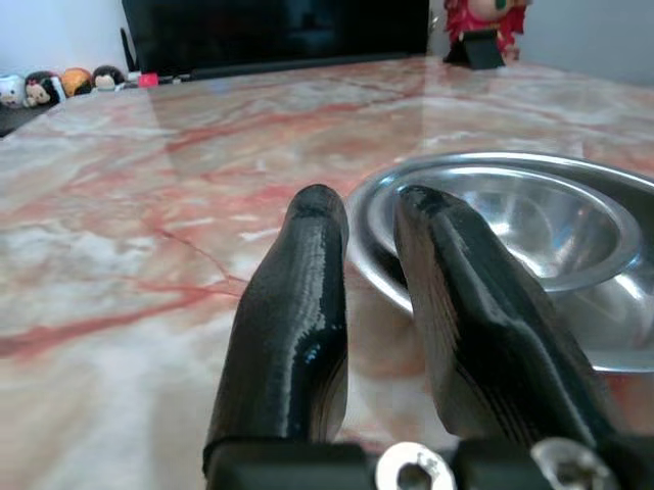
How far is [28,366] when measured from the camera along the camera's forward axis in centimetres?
19.9

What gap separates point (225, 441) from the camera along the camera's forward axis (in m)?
0.060

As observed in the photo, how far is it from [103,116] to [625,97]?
2.458ft

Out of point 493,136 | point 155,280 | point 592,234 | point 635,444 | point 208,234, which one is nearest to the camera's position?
point 635,444

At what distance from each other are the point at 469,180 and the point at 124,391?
0.722 ft

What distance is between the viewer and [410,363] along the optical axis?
183 mm

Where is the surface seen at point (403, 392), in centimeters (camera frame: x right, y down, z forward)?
(3.2, 6.4, 17.2)

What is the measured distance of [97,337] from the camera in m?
0.213

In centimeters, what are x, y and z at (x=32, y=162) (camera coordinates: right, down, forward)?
(-33.7, -8.7, 47.0)

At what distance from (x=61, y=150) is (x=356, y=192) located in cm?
44.5

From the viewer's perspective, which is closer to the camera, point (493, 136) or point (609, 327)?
point (609, 327)

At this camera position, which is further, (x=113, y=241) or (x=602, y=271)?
(x=113, y=241)

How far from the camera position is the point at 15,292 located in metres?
0.252

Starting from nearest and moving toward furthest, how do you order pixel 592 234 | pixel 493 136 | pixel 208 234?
pixel 592 234, pixel 208 234, pixel 493 136

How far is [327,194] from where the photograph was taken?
10.0cm

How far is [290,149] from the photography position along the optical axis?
438 mm

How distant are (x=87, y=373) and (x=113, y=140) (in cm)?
41.3

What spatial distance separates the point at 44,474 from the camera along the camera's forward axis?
0.499 feet

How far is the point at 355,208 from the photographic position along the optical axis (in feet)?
0.710

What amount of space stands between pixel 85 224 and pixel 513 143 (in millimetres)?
399

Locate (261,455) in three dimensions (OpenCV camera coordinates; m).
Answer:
(-0.009, 0.029, 0.055)

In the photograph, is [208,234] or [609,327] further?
[208,234]

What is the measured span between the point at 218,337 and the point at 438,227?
0.531 ft
